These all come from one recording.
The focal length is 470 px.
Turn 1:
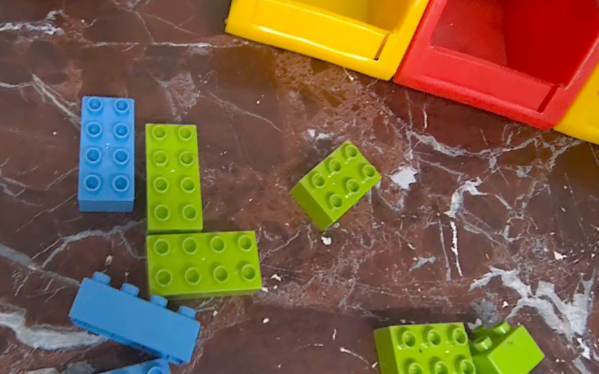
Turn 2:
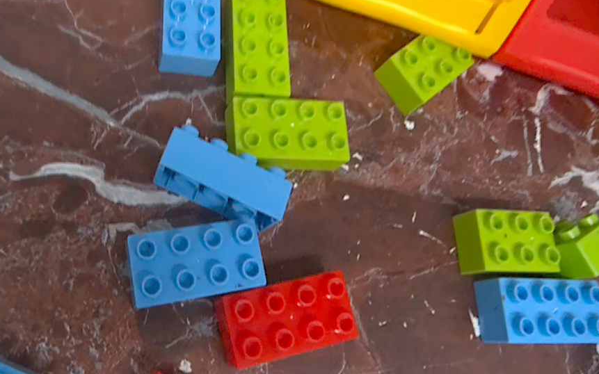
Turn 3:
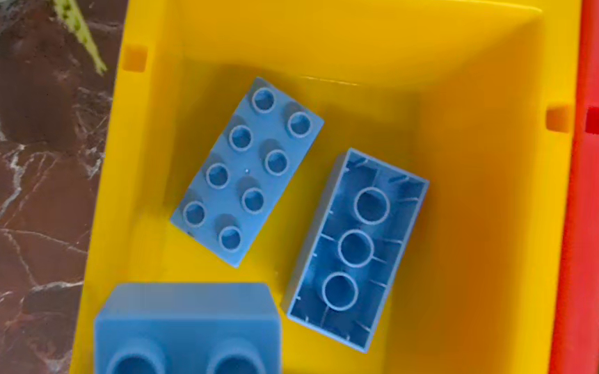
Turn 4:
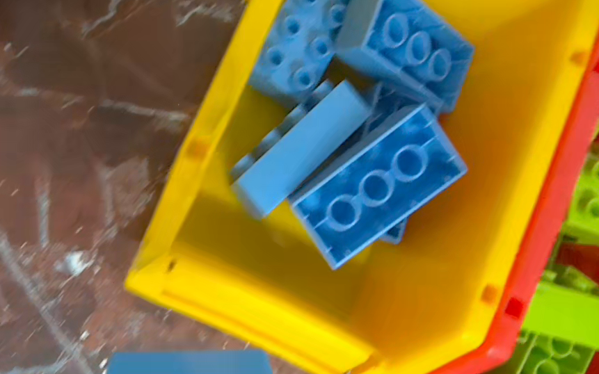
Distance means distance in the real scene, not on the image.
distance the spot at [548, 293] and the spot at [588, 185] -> The 3D distance between the spot at [548, 293] and the spot at [588, 185] comes to 2.1 inches.
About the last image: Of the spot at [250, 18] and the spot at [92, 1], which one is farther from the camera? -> Measured from the camera, the farther of the spot at [92, 1] and the spot at [250, 18] is the spot at [92, 1].
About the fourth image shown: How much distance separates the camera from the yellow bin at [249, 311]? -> The distance between the lens and the yellow bin at [249, 311] is 7.6 inches.
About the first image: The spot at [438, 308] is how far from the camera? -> The distance between the lens and the spot at [438, 308] is 12.8 inches.
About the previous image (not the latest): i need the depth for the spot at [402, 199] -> The spot at [402, 199] has a depth from the camera of 7.5 inches.
